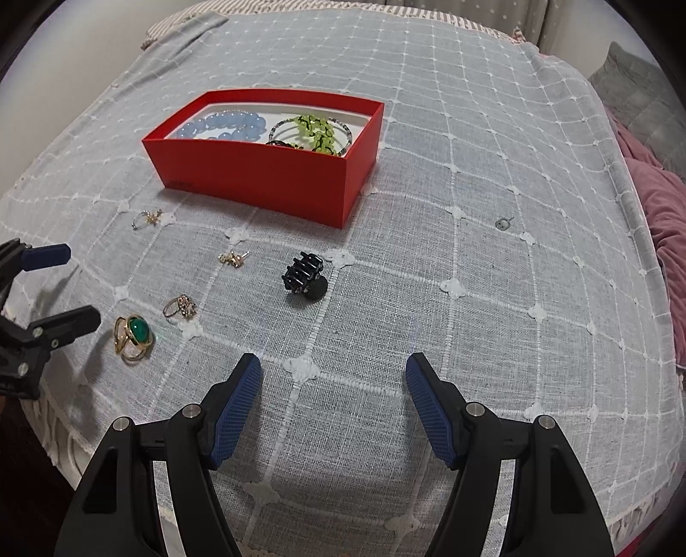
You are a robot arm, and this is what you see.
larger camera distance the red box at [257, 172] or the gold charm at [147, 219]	The gold charm
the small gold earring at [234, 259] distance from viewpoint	169 millimeters
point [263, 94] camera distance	195 millimeters
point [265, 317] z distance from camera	152 millimeters
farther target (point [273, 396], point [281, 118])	Point [281, 118]
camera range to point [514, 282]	169 millimeters
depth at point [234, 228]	184 millimeters
